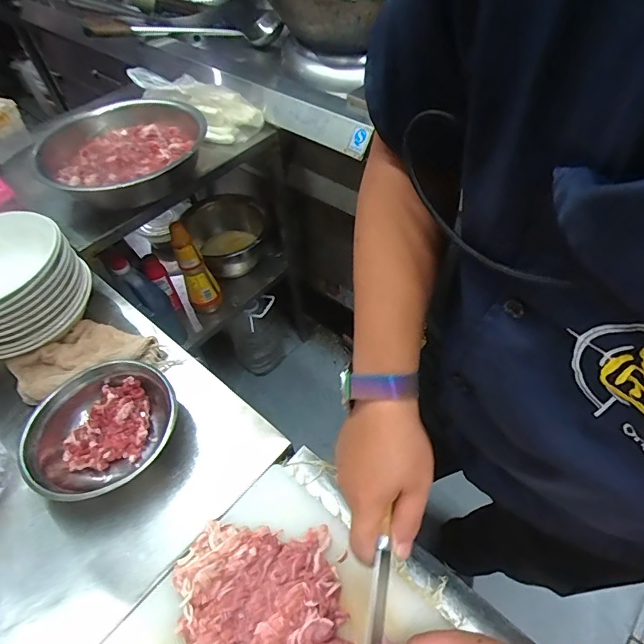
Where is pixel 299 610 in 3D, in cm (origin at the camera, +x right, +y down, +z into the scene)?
(-2.1, 26.9, 41.1)

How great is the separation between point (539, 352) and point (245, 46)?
4.052 feet

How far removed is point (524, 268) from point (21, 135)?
1.006 meters

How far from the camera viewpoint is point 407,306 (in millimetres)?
370

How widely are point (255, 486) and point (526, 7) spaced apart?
1.598 ft

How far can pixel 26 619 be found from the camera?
435 mm

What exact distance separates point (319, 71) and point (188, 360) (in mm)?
854

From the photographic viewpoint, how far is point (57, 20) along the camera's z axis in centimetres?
114.7

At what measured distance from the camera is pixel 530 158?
224 millimetres

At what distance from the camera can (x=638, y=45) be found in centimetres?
16.8

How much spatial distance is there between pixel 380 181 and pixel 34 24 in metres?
1.398

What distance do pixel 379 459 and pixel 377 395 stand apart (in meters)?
0.052

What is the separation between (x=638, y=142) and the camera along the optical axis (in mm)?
178

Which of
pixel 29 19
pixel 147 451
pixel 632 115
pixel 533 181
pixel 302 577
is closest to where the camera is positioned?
pixel 632 115

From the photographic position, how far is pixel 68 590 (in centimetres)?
45.1

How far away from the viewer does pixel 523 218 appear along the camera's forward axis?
0.801 feet

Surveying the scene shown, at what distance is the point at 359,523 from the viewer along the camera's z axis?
0.360 metres

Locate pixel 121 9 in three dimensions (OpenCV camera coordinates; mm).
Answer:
(-468, -731, 1027)

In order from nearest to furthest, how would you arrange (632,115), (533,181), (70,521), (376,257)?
(632,115) → (533,181) → (376,257) → (70,521)

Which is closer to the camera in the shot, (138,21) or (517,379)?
(517,379)

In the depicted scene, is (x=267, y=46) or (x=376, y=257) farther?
(x=267, y=46)

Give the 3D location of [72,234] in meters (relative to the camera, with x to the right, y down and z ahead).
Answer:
(-0.424, -0.149, 0.747)

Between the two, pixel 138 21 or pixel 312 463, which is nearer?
pixel 312 463
